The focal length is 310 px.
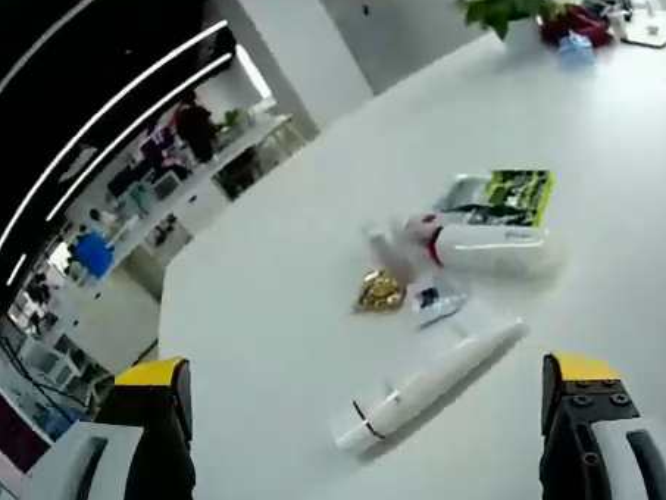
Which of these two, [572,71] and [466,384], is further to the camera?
[572,71]

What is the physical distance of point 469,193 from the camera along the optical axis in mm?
397

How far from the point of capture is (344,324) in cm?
36.0

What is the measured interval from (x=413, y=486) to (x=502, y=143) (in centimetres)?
49.4

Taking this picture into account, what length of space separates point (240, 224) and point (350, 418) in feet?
2.253

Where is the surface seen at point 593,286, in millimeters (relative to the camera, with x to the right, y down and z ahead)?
(231, 37, 206)

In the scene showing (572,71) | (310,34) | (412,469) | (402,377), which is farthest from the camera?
(310,34)

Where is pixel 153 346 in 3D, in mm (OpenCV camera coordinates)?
(-1562, 849, 2292)

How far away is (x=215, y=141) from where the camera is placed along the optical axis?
3549 millimetres

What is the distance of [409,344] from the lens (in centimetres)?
28.9

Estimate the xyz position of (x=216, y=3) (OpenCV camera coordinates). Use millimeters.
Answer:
(-1217, -2375, 2198)

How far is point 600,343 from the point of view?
17.1 centimetres

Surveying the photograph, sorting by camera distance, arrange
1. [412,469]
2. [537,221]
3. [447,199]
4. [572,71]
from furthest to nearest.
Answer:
[572,71] > [447,199] > [537,221] > [412,469]

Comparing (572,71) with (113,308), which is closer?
(572,71)

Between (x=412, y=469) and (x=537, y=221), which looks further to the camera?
(x=537, y=221)

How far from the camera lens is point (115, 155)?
4171 mm

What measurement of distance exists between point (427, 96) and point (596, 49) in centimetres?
57.5

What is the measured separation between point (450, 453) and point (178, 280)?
81.5 centimetres

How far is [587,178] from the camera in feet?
0.936

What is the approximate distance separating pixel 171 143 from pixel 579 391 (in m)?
4.936

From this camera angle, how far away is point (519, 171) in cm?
36.4

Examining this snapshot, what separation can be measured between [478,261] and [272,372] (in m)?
0.272

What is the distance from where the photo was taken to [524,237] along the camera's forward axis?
0.818 ft
